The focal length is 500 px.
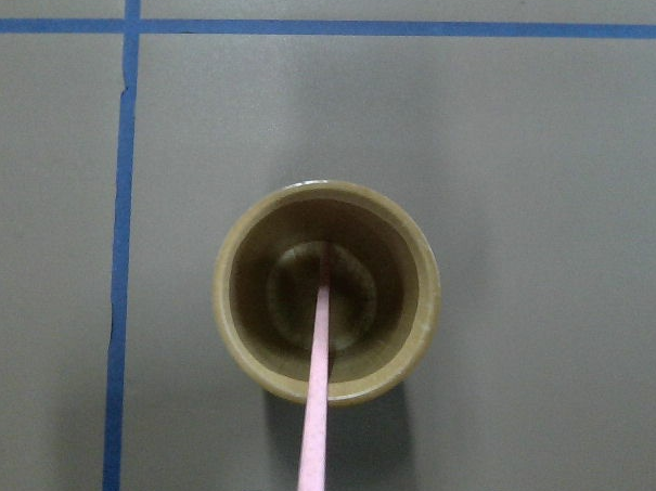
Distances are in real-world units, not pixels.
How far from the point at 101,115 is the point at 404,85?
7.70 inches

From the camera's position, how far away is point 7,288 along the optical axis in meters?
0.303

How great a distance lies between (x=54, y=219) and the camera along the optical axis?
1.014ft

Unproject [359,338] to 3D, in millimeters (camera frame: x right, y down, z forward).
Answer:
(19, 55, 296)

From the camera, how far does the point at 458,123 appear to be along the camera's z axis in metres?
0.326

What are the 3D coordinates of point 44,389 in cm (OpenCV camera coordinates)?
(-16.7, 8.5, 29.7)

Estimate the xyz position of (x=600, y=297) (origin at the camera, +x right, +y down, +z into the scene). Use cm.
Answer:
(17.1, 3.3, 31.5)

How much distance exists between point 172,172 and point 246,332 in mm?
151

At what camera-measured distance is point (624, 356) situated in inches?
12.26

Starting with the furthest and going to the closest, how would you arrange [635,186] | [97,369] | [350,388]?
1. [635,186]
2. [97,369]
3. [350,388]

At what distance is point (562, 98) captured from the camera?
1.083 feet

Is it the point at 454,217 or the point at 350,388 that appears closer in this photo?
the point at 350,388

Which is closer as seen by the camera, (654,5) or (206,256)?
(206,256)

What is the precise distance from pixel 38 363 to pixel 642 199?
390 mm

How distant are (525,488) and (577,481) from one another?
32mm

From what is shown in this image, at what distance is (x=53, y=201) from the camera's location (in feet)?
1.019

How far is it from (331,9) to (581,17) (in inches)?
6.70

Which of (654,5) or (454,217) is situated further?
(654,5)

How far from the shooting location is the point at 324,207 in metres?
0.208

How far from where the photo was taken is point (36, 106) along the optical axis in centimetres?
31.7

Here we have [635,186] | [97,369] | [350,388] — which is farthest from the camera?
[635,186]

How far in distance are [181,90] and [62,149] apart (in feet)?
0.272

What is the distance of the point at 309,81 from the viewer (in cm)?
32.6
